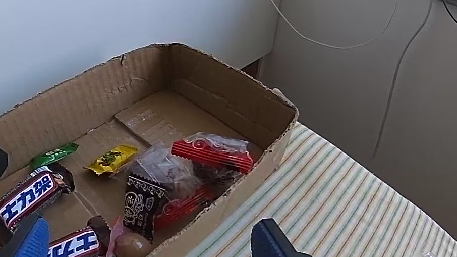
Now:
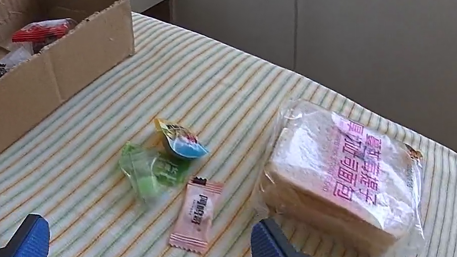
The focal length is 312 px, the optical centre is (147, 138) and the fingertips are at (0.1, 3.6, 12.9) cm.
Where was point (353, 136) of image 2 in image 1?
out of view
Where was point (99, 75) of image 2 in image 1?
[250, 194]
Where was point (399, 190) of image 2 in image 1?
out of view
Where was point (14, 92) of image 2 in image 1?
[187, 239]
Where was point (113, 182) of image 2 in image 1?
out of view
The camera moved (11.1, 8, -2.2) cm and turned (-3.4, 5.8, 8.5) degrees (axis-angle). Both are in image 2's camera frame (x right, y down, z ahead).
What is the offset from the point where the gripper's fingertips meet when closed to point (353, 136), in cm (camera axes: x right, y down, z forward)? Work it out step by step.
In image 1: out of view, so can't triangulate
Depth ~ 17.6 cm
Right of the camera ~ 13.8 cm
Down from the camera ~ -0.1 cm
Offset = (right, down, depth) - fingertips = (13.8, -0.1, 17.6) - (0.1, 3.6, 12.9) = (13.7, -3.7, 4.7) cm
Between the fingers? no
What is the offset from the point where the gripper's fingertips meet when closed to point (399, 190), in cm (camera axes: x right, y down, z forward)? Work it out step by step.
In image 1: out of view, so can't triangulate
Depth ~ 13.9 cm
Right of the camera ~ 15.1 cm
Down from the camera ~ 3.1 cm
Offset = (right, down, depth) - fingertips = (15.1, 3.1, 13.9) - (0.1, 3.6, 12.9) = (15.0, -0.5, 1.0) cm
Between the fingers? no
